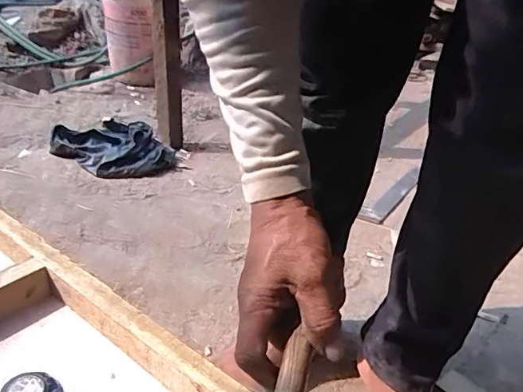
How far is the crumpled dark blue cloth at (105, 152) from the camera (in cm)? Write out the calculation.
Edge pixels: (49, 150), (174, 150)
Real size ≈ 33.1 cm
Size in pixels = 174 - 49 = 125 px
Focal length ≈ 460 px
Depth = focal length * real size / size in pixels = 460 * 33.1 / 125 = 121.8 cm
